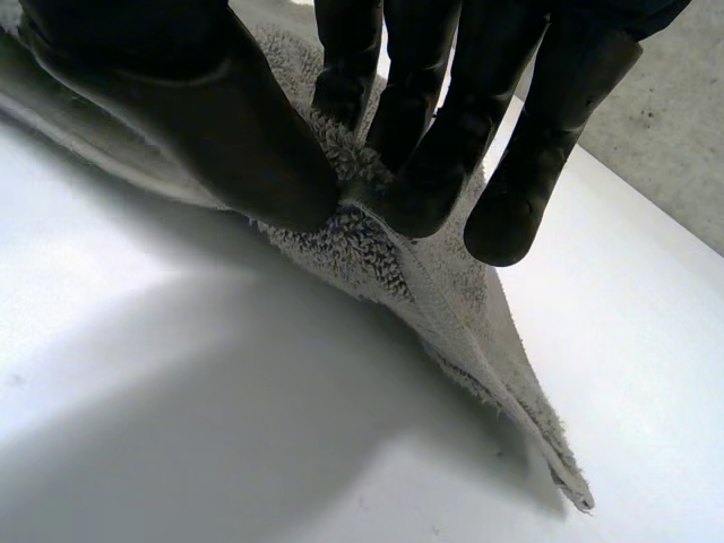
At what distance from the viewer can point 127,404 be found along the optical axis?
0.118m

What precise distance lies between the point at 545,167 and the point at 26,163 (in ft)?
0.569

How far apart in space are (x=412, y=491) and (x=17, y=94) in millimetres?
204

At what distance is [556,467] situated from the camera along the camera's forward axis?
158 millimetres

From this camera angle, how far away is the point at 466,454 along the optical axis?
0.158m

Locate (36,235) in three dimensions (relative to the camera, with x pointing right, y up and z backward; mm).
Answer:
(-102, 10, -140)

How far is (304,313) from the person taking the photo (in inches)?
6.58

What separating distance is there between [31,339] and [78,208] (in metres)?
0.056

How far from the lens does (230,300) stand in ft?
0.514

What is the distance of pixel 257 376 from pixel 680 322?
0.329 meters

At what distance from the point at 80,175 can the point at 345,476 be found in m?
0.144

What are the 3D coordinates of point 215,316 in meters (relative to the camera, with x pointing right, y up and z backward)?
(-0.048, -0.016, -0.149)

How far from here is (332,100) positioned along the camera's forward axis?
14.1 cm

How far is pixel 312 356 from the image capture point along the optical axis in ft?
0.512

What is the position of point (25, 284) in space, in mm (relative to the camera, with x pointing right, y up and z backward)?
(-97, -5, -128)

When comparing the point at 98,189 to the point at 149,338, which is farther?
the point at 98,189

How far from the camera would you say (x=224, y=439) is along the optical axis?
123mm

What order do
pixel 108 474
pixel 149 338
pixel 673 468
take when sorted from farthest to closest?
pixel 673 468 → pixel 149 338 → pixel 108 474

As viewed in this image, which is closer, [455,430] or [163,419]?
[163,419]

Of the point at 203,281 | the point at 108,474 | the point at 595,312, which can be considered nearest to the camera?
the point at 108,474

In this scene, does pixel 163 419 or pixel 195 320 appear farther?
pixel 195 320

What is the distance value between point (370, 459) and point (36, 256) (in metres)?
0.121

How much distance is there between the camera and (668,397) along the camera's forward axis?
249 mm
